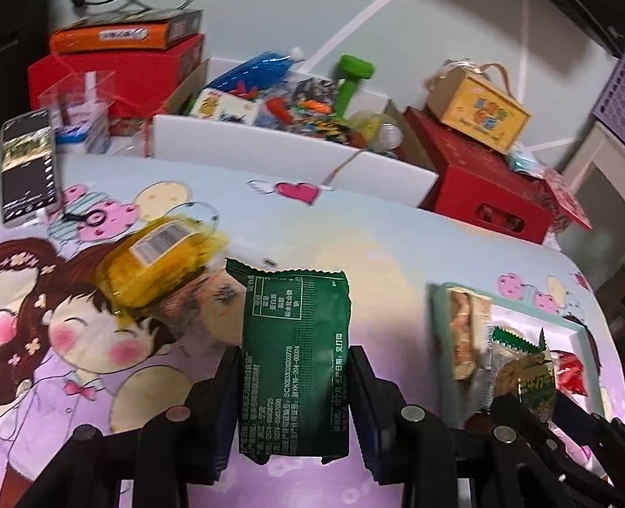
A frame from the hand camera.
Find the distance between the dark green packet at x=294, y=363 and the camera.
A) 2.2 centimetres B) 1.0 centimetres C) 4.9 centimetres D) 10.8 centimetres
D
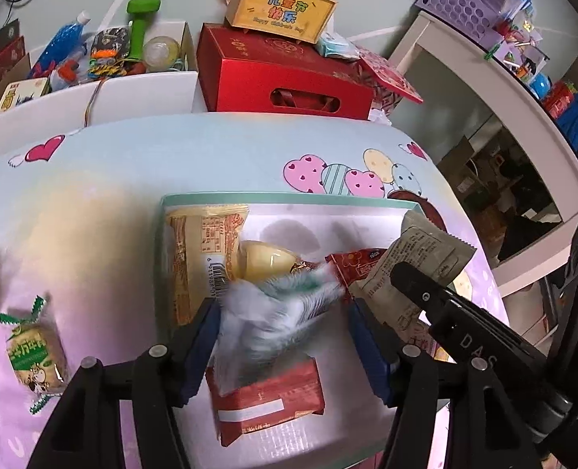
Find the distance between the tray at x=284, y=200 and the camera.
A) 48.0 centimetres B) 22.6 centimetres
B
